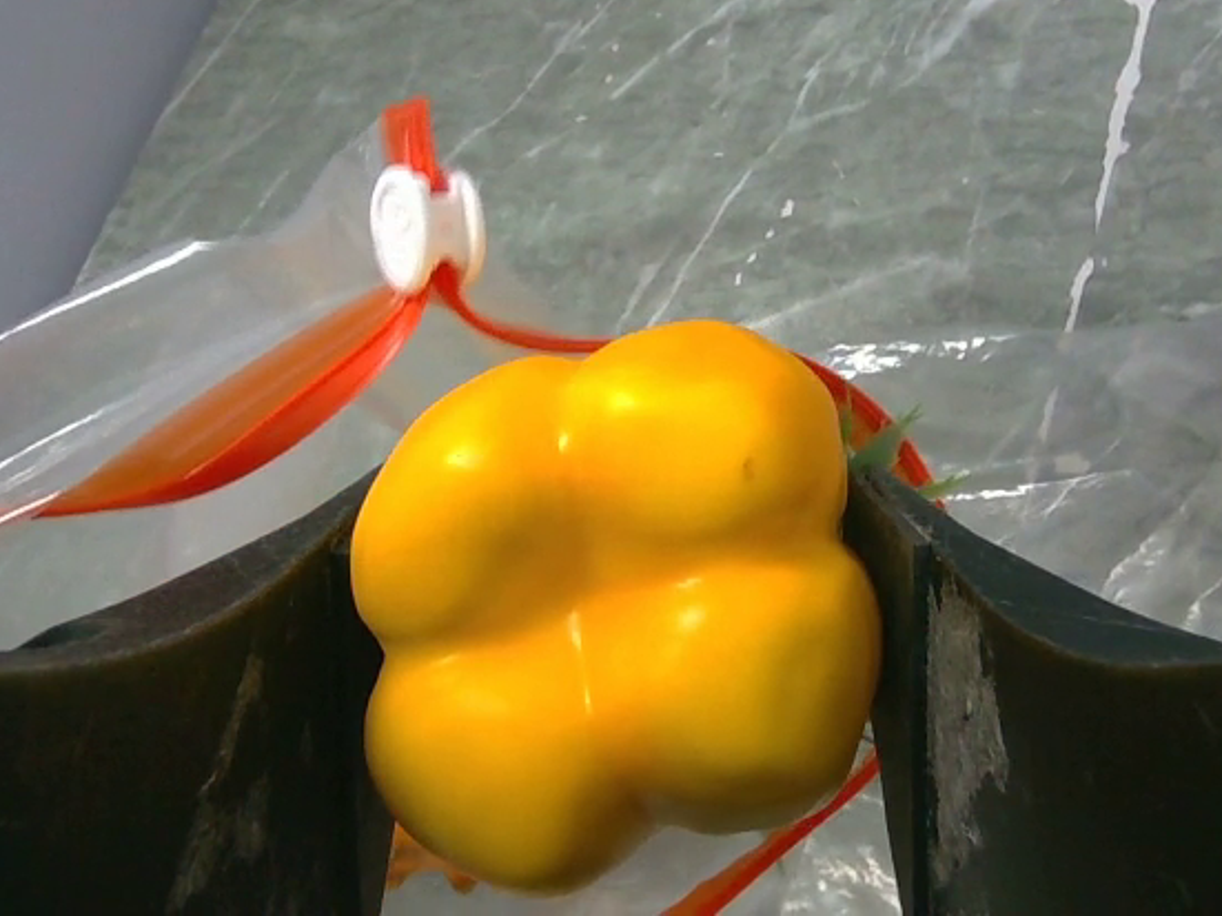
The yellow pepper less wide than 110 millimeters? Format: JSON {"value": true}
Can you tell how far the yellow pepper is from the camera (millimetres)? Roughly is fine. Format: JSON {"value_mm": 94}
